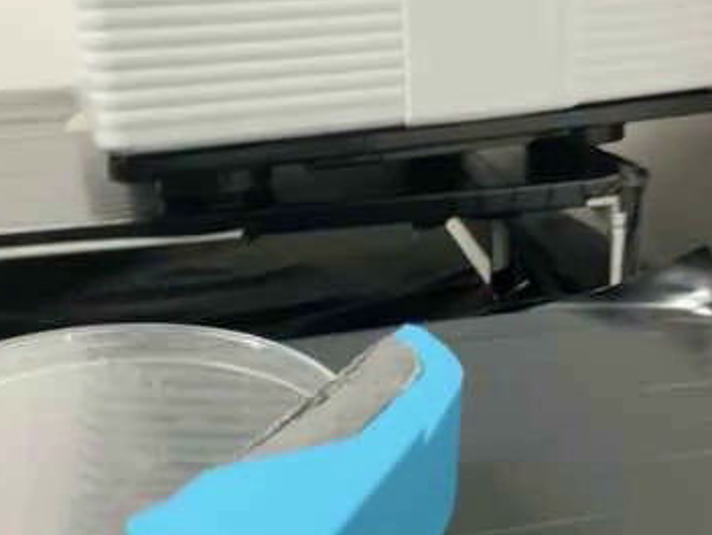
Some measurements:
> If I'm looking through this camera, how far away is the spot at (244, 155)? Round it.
Around 38 cm.
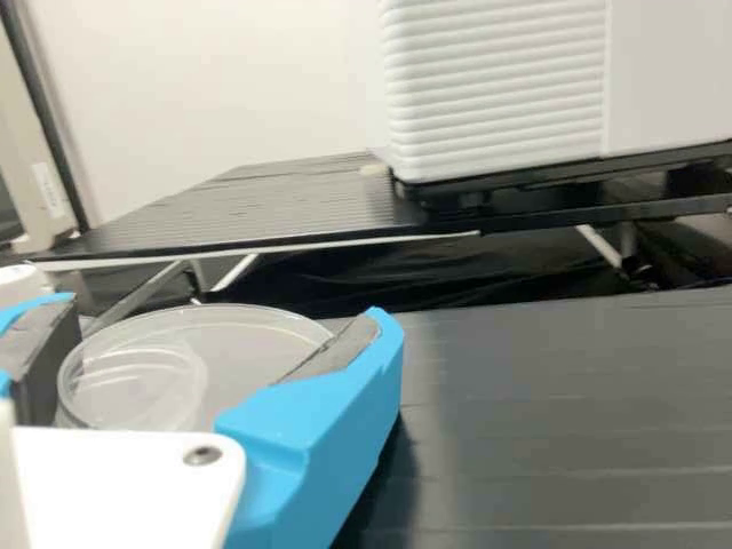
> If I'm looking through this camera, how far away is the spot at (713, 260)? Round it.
Around 47 cm.
